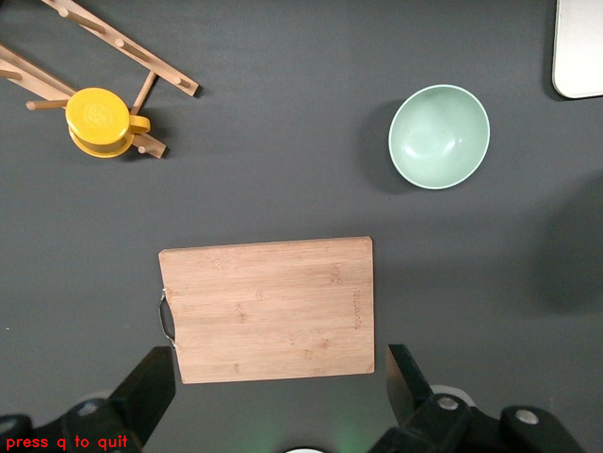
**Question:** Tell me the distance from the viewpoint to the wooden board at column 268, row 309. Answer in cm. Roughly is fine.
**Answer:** 59 cm

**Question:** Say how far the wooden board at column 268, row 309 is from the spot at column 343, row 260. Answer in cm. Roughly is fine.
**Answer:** 14 cm

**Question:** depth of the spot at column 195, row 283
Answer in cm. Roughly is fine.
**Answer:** 58 cm

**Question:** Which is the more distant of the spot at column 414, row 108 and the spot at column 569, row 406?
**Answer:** the spot at column 569, row 406

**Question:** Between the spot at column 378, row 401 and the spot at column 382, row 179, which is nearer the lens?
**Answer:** the spot at column 382, row 179

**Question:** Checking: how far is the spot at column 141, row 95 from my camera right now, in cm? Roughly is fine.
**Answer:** 51 cm

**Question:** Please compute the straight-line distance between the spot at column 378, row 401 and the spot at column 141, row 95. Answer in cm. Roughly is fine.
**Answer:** 62 cm

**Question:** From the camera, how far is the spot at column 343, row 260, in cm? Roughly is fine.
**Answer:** 56 cm

